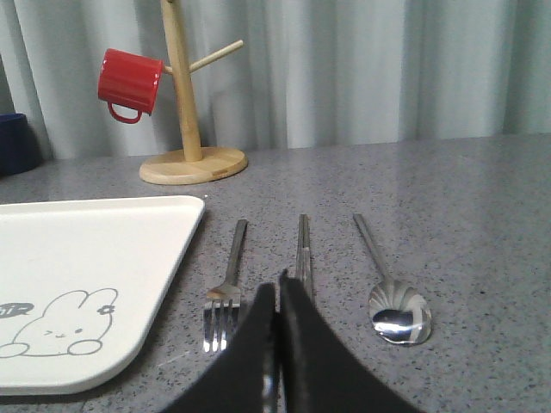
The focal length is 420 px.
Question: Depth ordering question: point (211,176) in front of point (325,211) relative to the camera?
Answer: No.

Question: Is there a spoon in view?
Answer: Yes.

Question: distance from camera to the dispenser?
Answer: No dispenser in view, so I can't say.

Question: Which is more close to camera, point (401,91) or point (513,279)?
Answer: Point (513,279).

